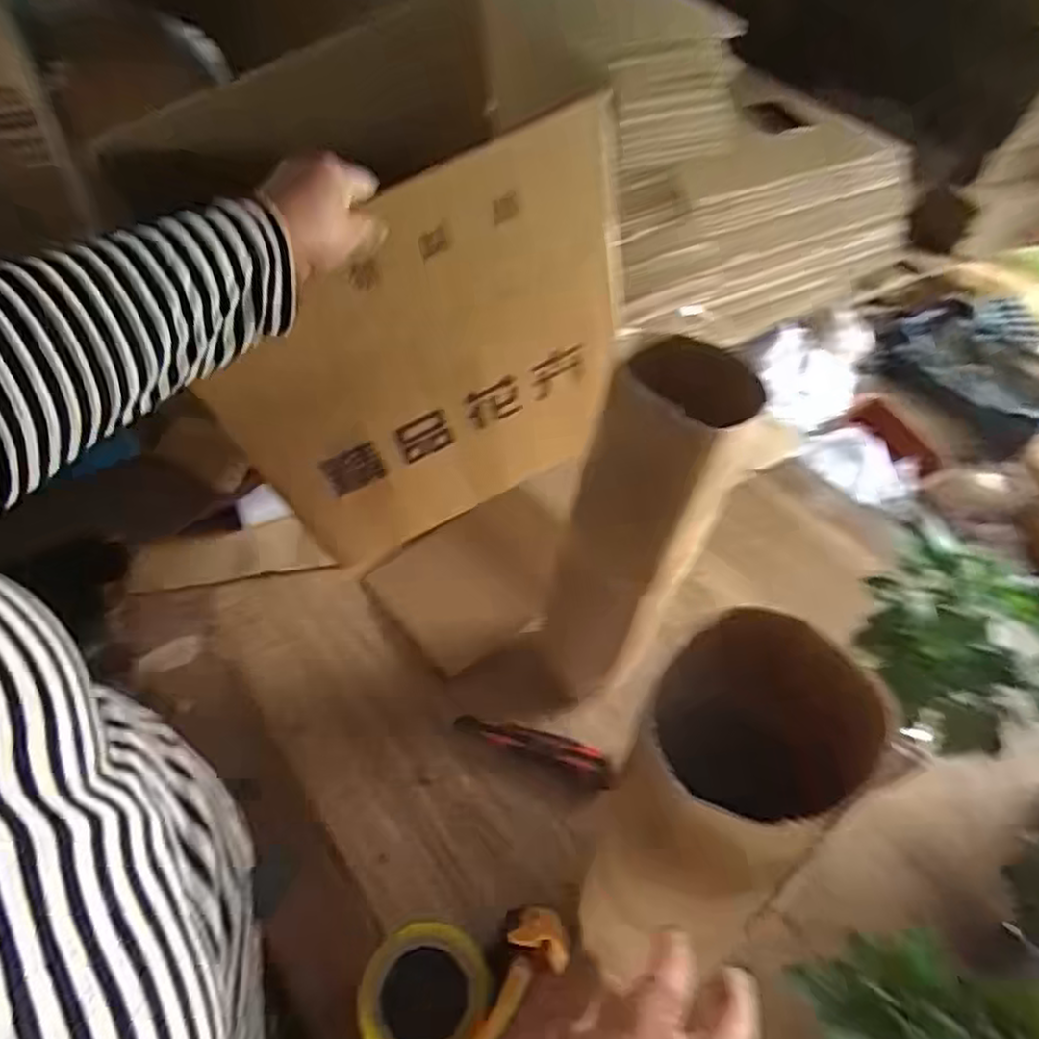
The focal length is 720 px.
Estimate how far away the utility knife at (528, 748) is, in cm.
77.5
